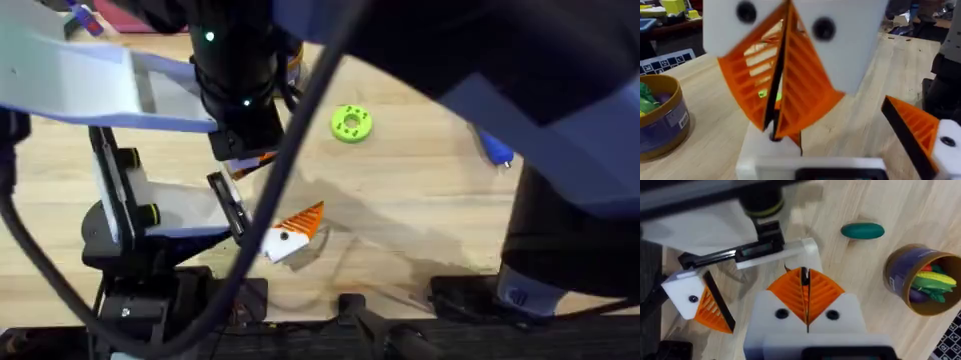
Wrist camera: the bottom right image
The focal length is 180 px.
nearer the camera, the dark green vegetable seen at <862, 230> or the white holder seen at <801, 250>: the white holder
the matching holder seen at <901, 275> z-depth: 37.8 centimeters
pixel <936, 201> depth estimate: 40.2 centimeters
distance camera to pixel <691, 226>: 11.0 centimeters
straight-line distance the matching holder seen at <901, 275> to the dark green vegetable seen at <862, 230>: 12.4 centimeters
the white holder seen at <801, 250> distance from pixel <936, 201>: 38.3 centimeters
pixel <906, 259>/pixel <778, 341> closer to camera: pixel <778, 341>
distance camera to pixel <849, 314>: 14.6 centimeters
